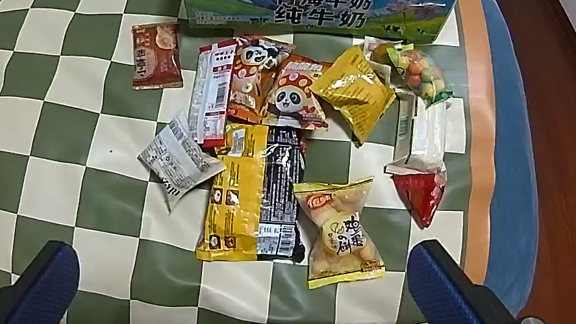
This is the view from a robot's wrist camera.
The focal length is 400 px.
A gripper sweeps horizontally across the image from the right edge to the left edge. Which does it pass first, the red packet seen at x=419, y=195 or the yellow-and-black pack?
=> the red packet
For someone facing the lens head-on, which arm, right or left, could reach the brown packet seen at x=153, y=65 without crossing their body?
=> right
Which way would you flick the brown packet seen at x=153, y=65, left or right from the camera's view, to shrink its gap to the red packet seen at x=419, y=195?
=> right
